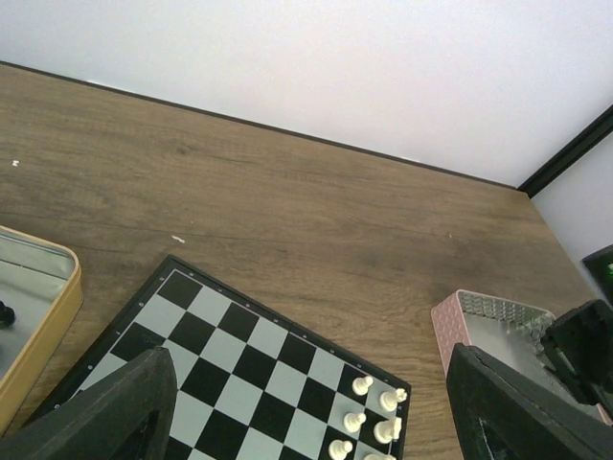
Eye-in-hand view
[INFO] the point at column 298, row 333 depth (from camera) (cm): 37.6
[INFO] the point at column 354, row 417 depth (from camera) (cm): 33.0
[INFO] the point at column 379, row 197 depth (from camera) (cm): 60.1
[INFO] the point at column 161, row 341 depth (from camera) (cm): 31.8
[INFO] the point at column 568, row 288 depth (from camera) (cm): 65.4
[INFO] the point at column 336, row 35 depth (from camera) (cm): 53.0
